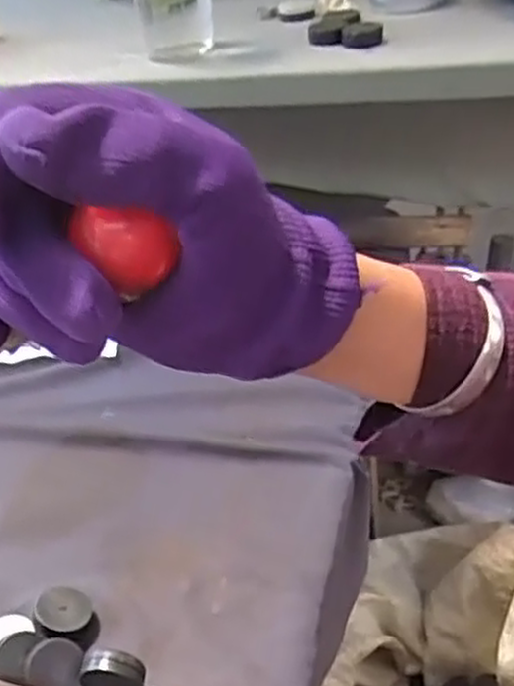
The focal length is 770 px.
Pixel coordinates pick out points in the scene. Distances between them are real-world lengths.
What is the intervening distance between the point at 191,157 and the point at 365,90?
1.466ft

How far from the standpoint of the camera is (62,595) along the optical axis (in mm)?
435

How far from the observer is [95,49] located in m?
0.773

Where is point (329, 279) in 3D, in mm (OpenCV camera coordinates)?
(23, -20, 257)

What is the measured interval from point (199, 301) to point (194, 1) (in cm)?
56.1

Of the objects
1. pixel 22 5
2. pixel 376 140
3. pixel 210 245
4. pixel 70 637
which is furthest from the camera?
pixel 22 5

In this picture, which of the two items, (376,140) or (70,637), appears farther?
(376,140)

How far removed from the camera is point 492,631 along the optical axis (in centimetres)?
78.6

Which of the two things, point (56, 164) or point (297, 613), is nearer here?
point (56, 164)

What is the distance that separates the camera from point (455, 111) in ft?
2.106

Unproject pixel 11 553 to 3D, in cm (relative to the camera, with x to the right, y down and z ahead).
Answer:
(-15.8, 13.6, 47.5)

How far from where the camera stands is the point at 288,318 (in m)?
0.249

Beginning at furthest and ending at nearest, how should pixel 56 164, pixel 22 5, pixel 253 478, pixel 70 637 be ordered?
1. pixel 22 5
2. pixel 253 478
3. pixel 70 637
4. pixel 56 164

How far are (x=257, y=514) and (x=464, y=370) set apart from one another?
229mm

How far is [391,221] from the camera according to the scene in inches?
28.80

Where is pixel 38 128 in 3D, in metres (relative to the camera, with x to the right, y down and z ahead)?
(-0.052, -0.051, 0.183)

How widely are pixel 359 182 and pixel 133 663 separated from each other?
1.830 ft

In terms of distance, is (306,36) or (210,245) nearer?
(210,245)

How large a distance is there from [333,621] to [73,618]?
8.41 inches

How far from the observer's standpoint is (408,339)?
0.288 metres

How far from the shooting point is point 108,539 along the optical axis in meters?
0.478

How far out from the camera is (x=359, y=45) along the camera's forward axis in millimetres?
654

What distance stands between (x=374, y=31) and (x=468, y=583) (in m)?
0.525
